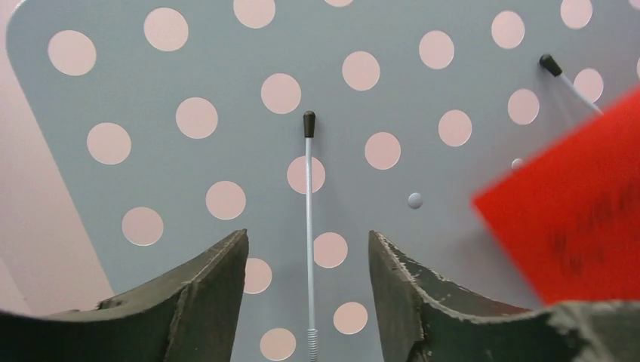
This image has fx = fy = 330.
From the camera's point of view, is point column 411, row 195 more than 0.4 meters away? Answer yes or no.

No.

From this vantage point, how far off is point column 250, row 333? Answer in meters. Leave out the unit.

0.176

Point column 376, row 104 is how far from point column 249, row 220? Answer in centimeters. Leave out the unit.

9.0

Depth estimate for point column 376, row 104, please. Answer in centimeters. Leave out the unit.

17.0

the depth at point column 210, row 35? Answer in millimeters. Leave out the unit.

153

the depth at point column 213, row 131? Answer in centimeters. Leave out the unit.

15.9

